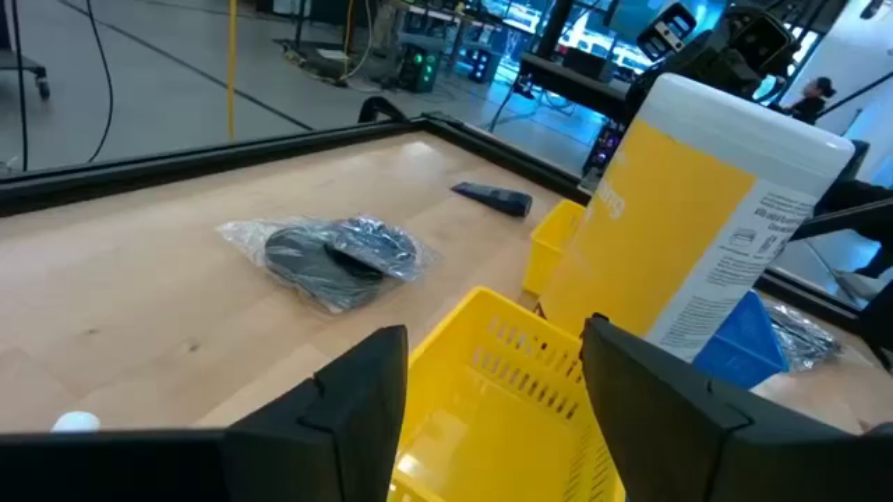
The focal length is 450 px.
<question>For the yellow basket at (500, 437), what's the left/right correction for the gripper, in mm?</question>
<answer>Right by 19 millimetres</answer>
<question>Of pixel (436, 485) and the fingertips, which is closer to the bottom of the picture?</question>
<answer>Pixel (436, 485)</answer>
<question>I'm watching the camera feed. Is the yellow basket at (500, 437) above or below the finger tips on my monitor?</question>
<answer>Below</answer>
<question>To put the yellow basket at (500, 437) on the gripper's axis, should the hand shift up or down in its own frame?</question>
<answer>Down</answer>
